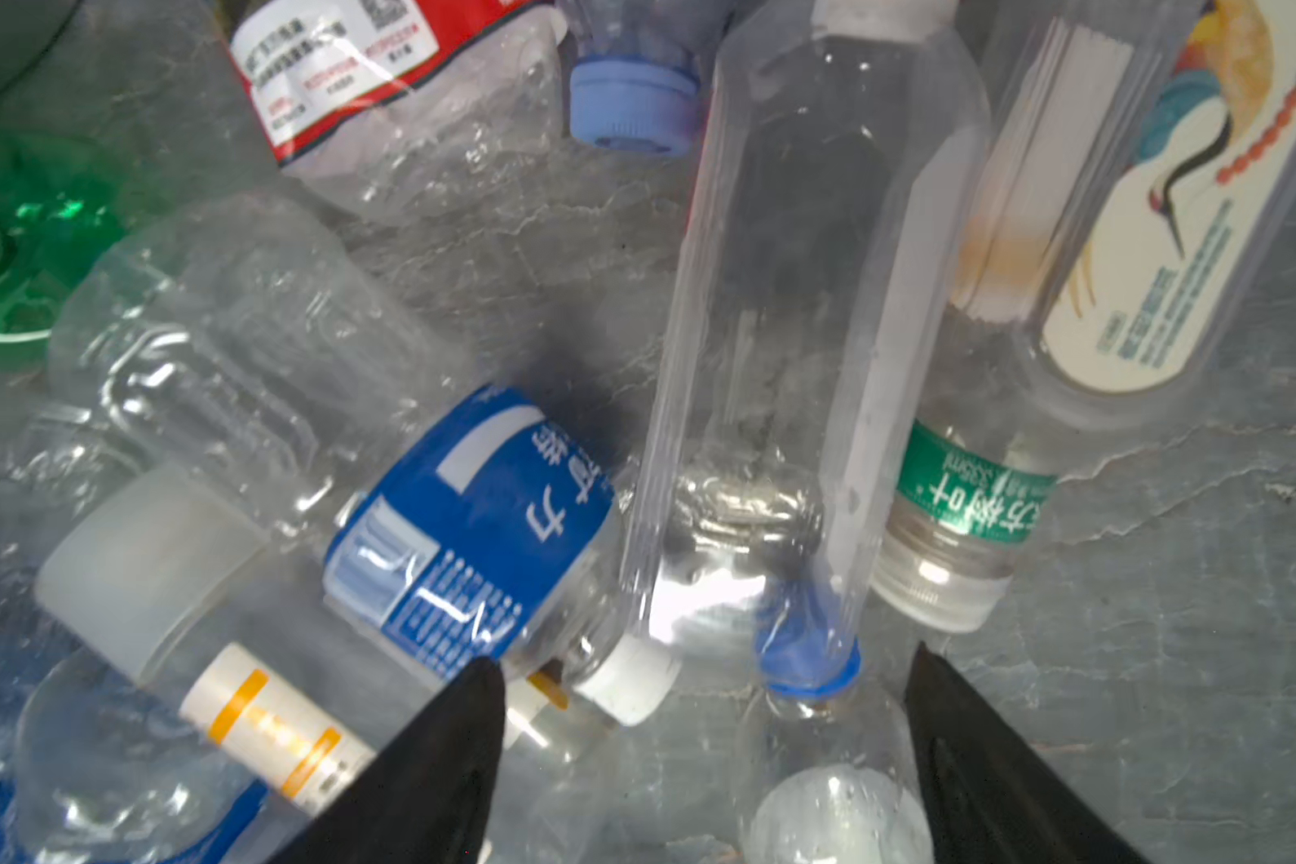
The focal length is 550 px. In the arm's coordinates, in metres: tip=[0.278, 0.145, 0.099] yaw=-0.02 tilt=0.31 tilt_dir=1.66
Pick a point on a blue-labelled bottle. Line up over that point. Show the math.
Blue-labelled bottle: at (458, 520)
Spot straight below the gripper: (713, 496)
Gap right in the image ~ -0.057 m
Gap up in the image ~ 0.015 m, after correcting for the viewing angle (in raw pixels, the point is below the landing spot)
Image right, in the arm's axes = (cos(yaw), sin(yaw)) = (cos(-0.02), sin(-0.02)) = (1.000, -0.020)
Image up, in the arm's axes = (-sin(yaw), cos(yaw)) = (0.020, 1.000)
Move = gap right * image right + gap up * image up = -0.057 * (1.000, -0.020) + 0.015 * (0.020, 1.000) = (-0.057, 0.016) m
Goal = tip + move = (0.278, 0.145) + (-0.057, 0.016) = (0.221, 0.161) m
Length of the move = sqrt((-0.057)**2 + 0.016**2) = 0.059 m
Lined up before moving (within 0.02 m)? 0.059 >= 0.02, so no
